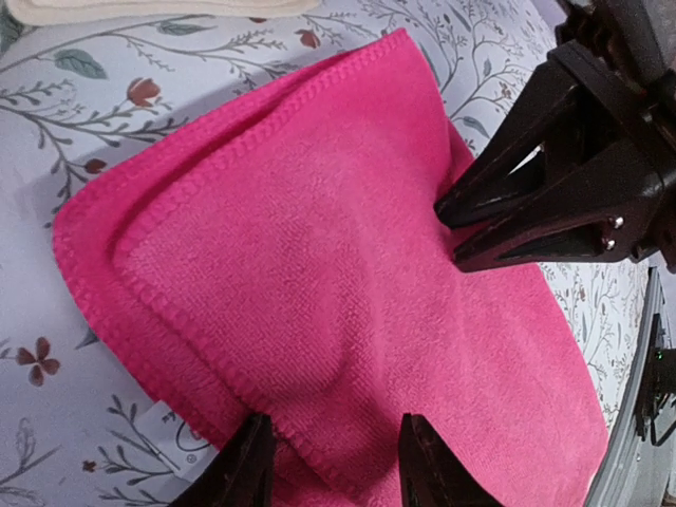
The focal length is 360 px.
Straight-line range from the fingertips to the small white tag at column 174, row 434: 5 centimeters.
